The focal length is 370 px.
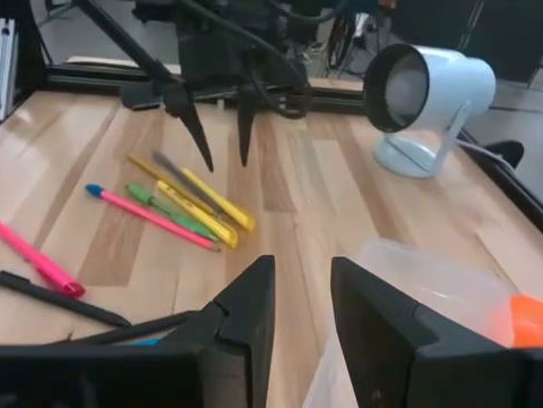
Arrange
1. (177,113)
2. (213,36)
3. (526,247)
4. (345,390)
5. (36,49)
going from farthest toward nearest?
(36,49)
(526,247)
(177,113)
(213,36)
(345,390)

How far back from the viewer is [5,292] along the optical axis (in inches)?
12.12

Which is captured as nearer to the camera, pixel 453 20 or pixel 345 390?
pixel 345 390

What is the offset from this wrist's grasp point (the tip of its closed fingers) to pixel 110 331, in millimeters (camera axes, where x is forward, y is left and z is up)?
(179, 137, -81)

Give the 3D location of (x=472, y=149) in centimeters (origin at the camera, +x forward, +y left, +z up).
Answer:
(61.4, -33.5, 9.2)

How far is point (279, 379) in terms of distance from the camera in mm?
282

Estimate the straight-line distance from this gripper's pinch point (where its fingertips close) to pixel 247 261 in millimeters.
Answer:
269

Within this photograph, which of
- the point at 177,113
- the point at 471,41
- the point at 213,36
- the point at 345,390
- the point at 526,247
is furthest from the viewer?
the point at 471,41

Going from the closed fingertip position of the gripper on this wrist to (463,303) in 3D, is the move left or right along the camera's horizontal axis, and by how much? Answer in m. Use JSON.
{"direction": "right", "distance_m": 0.176}

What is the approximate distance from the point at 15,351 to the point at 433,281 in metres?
0.399

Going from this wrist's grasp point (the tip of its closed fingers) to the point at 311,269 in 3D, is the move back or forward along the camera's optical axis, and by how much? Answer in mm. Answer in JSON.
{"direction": "forward", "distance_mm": 267}

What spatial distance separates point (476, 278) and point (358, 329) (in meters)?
0.345

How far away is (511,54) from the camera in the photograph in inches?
144.14

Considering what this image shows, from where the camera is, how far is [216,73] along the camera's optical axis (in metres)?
0.348

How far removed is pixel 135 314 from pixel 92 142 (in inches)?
11.76

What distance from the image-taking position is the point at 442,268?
396 millimetres

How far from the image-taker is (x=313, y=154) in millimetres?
557

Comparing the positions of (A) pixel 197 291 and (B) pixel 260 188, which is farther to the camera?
(B) pixel 260 188

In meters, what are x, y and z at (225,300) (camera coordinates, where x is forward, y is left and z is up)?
(0.076, 0.009, -0.020)

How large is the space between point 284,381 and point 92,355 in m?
0.276

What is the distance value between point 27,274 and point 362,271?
1.103ft

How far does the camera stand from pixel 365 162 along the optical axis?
55.9 cm

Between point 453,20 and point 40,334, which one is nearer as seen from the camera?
point 40,334

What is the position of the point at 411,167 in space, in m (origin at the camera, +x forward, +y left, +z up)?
(0.546, -0.207, 0.054)

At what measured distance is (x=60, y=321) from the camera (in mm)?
294

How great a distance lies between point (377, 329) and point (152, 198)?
0.384m

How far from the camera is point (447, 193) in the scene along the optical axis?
520 mm
